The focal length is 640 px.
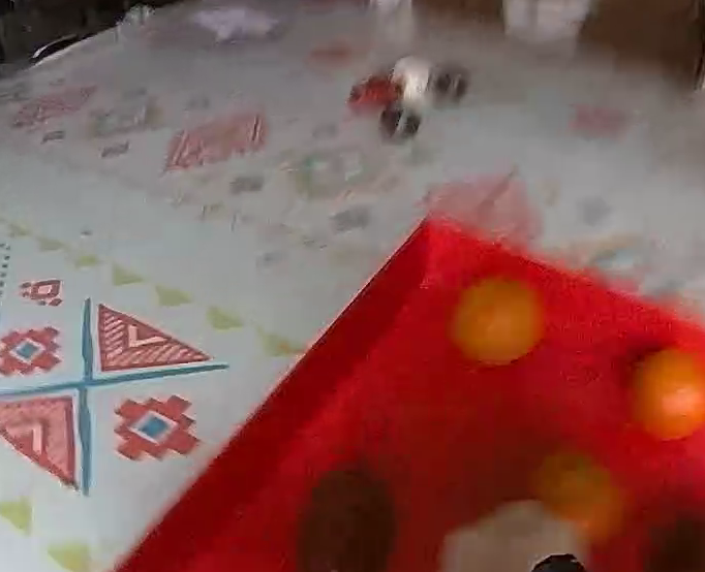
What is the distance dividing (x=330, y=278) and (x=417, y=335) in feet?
0.19

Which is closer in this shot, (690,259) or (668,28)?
(690,259)

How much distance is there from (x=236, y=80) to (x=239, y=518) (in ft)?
1.39

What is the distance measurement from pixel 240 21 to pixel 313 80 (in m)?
0.23

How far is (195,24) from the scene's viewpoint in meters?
0.69

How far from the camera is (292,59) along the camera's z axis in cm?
57.4

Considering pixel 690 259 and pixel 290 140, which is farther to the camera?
pixel 290 140

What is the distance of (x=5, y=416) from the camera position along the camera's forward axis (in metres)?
0.23

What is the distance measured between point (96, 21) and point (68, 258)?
10.411 feet

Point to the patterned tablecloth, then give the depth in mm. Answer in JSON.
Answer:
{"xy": [77, 391], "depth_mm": 241}

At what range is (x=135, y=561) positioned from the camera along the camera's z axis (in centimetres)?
15.0

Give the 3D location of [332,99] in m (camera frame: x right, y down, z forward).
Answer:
(-0.013, -0.147, 0.487)

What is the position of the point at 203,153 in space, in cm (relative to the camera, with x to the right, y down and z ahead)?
(-9.7, -9.0, 41.0)

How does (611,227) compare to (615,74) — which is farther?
(615,74)

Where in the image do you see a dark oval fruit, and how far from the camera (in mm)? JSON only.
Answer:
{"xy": [344, 540], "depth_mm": 166}

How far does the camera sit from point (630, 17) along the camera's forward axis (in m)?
0.78

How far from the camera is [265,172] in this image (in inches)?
15.24

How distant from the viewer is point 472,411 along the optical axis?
0.779 feet

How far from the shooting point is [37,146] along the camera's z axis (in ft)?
1.41
